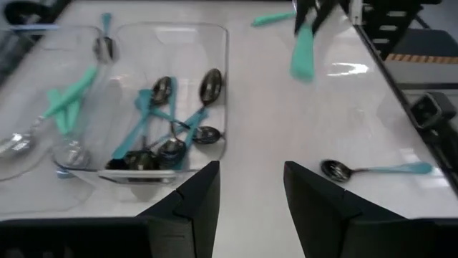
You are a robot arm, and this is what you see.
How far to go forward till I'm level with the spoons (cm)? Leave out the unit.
18.8

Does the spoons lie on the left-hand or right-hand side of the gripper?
right

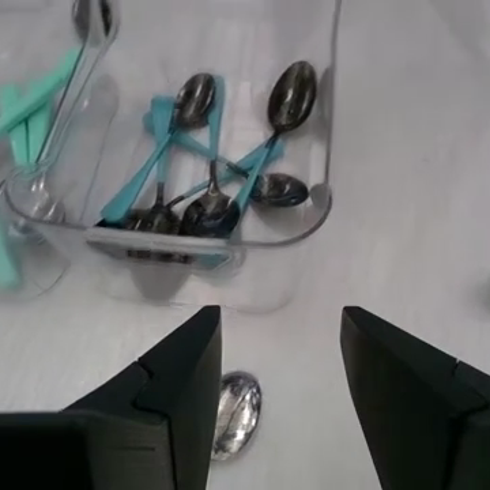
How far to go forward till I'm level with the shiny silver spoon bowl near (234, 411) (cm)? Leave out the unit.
11.2

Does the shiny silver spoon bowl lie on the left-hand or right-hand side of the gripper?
left

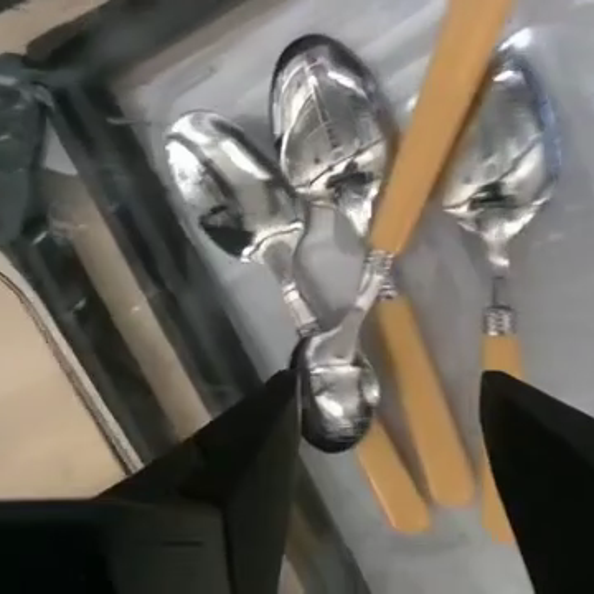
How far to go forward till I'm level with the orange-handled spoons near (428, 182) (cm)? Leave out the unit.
6.8

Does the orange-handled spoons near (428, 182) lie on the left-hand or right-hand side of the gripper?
right

